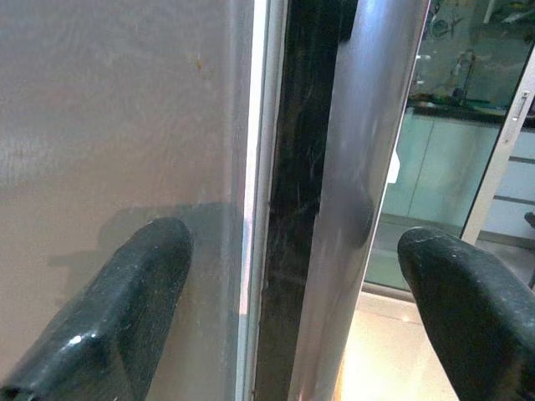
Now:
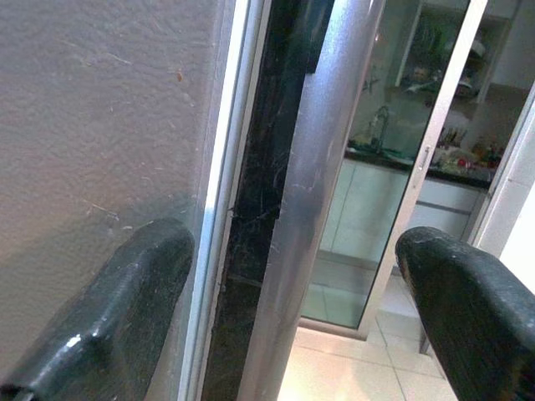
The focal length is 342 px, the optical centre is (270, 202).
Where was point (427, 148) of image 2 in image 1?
[524, 94]
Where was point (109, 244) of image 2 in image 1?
hidden
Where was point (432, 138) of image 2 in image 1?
[531, 82]
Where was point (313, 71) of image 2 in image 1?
moved
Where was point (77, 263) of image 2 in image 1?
hidden
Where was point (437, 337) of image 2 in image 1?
on the gripper
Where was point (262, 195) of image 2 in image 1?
moved
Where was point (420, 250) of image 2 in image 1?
on the gripper
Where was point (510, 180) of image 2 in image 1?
out of view
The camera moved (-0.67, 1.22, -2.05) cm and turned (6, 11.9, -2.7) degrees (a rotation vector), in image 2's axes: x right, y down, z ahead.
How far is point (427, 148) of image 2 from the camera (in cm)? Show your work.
In image 1: (524, 94)
Lens distortion: small
Without the rotation = (524, 94) rotated by (-6, -11.9, 2.7) degrees = (426, 151)
Shift in y = 151 − 148 = 3 px, too small to triangulate
Estimated depth ≈ 109.3 cm
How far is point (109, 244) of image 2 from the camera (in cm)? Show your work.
In image 1: hidden, so can't triangulate
Estimated depth ≈ 10.8 cm
